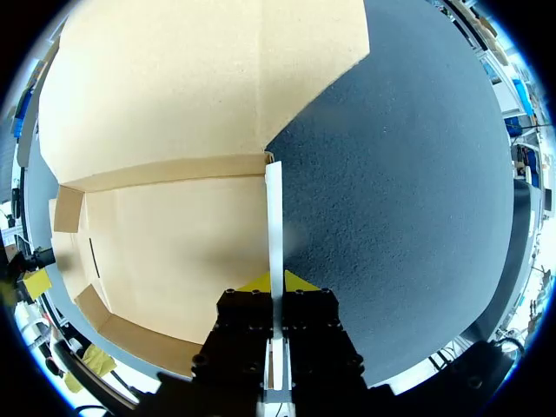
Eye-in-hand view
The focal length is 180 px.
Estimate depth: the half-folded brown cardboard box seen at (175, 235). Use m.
0.102m
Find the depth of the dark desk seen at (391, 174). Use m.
0.106m
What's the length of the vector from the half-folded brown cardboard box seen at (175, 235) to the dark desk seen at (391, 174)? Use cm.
14.7cm
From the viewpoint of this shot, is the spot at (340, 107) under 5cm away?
no
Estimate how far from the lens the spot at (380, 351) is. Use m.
0.122m
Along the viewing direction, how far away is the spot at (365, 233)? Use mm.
109mm
